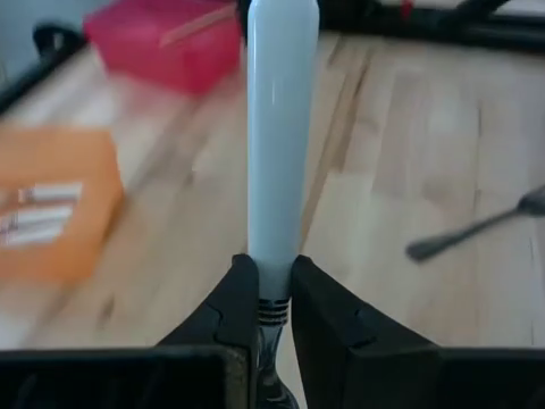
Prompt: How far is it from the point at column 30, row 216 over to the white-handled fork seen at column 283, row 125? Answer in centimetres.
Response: I'd say 32.4 cm.

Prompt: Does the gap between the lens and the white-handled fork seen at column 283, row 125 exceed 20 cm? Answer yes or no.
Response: No.

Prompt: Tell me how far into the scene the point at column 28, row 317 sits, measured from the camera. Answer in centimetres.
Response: Approximately 26.5 cm.

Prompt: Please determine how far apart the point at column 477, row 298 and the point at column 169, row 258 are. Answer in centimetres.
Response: Best guess: 23.8 cm.

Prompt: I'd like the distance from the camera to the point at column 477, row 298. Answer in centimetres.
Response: 28.3 cm, roughly.

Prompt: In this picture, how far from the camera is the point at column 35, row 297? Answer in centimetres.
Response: Roughly 27.5 cm.

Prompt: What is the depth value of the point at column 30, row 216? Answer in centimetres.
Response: 31.7 cm, roughly.

